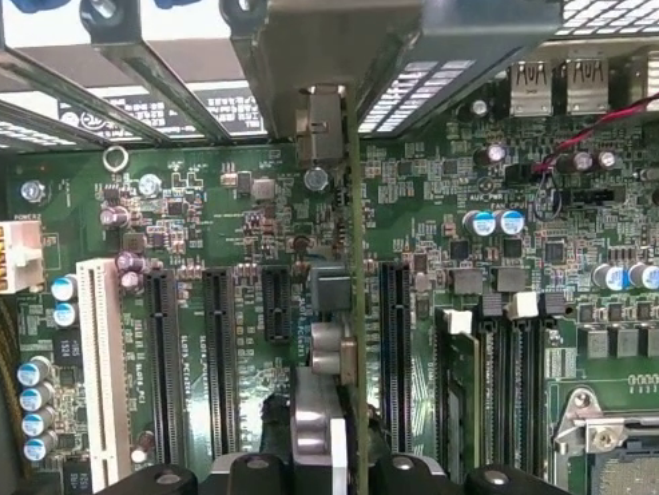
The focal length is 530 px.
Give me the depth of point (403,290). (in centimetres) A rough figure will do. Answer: Approximately 18 cm
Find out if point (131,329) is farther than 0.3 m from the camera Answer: No
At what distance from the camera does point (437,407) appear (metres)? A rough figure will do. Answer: Approximately 0.19 m
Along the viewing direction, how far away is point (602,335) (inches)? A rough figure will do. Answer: Approximately 7 in
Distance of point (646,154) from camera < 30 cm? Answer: Yes
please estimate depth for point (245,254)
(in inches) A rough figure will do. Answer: Approximately 7 in
